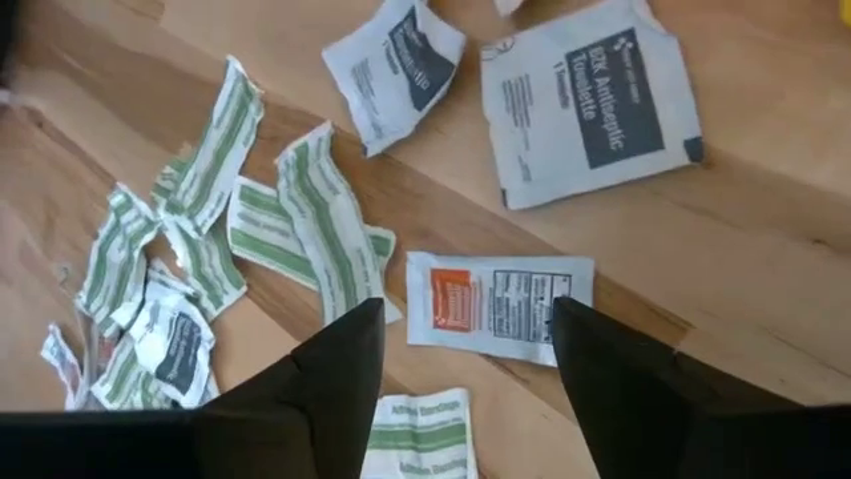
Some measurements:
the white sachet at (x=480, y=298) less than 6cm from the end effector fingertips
Yes.
